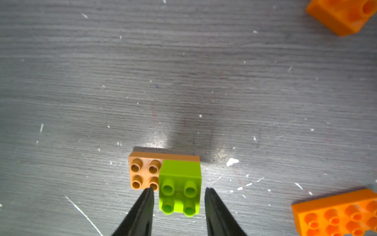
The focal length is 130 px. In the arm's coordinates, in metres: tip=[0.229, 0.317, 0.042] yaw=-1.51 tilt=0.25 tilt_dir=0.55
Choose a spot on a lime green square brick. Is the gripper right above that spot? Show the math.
Lime green square brick: pixel (179, 188)
Going straight down, the gripper lands at: (184, 194)
Error right in the picture ≈ -0.004 m
Error up in the picture ≈ 0.005 m
Picture right, in the arm's axes = (cos(yaw), sin(yaw)) = (cos(-1.51), sin(-1.51)) = (0.061, -0.998)
Picture up, in the arm's axes = (-sin(yaw), cos(yaw)) = (0.998, 0.061)
Move = error right × picture right + error up × picture up = -0.004 × (0.061, -0.998) + 0.005 × (0.998, 0.061) = (0.005, 0.004) m
New position = tip + move = (0.229, 0.317) + (0.005, 0.004) = (0.234, 0.321) m
Length of the move = √(0.005² + 0.004²) = 0.006 m
Lined up (within 0.02 m)? 0.006 < 0.02, so yes
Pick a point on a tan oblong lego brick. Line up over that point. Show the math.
Tan oblong lego brick: pixel (143, 173)
Going straight down, the gripper lands at: (184, 194)
Error right in the picture ≈ -0.038 m
Error up in the picture ≈ 0.000 m
Picture right, in the arm's axes = (cos(yaw), sin(yaw)) = (cos(-1.51), sin(-1.51)) = (0.061, -0.998)
Picture up, in the arm's axes = (-sin(yaw), cos(yaw)) = (0.998, 0.061)
Move = error right × picture right + error up × picture up = -0.038 × (0.061, -0.998) + 0.000 × (0.998, 0.061) = (-0.002, 0.038) m
New position = tip + move = (0.229, 0.317) + (-0.002, 0.038) = (0.227, 0.355) m
Length of the move = √((-0.002)² + 0.038²) = 0.038 m
Lined up before the move (within 0.02 m)? 0.038 ≥ 0.02, so no
